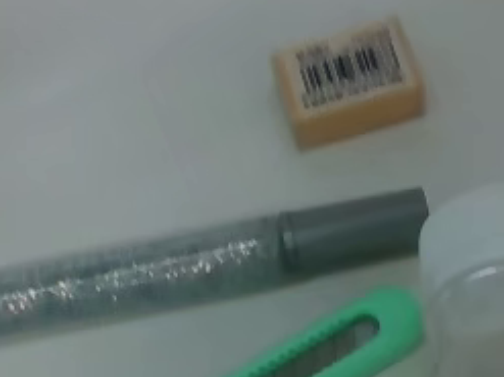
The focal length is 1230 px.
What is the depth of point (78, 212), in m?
0.295
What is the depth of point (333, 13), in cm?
31.0
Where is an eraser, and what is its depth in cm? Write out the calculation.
Pixel: (351, 84)
Edge pixels: (285, 103), (416, 63)
Span in the image = sqrt((416 - 285)**2 + (103 - 63)**2) = 137 px
Actual span ~ 3.1 cm
Depth = focal length * actual span / span in the image = 1230 * 3.1 / 137 = 27.8 cm
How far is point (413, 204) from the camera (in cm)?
26.8
